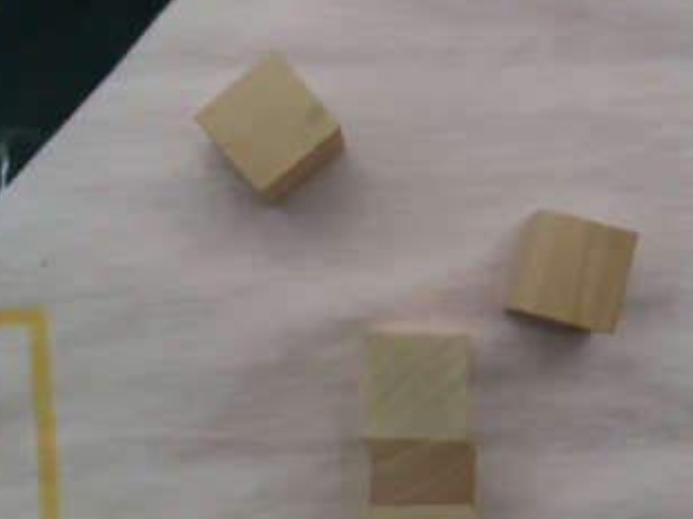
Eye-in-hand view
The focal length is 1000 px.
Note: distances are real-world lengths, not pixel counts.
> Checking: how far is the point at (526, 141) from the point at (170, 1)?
around 4.6 inches
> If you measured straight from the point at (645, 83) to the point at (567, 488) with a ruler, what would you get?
around 5.0 inches
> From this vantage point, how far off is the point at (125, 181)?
around 12.5 inches
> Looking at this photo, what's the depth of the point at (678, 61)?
around 12.2 inches
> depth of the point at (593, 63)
around 12.2 inches
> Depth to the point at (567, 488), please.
around 11.8 inches
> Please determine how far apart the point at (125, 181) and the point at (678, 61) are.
around 6.9 inches
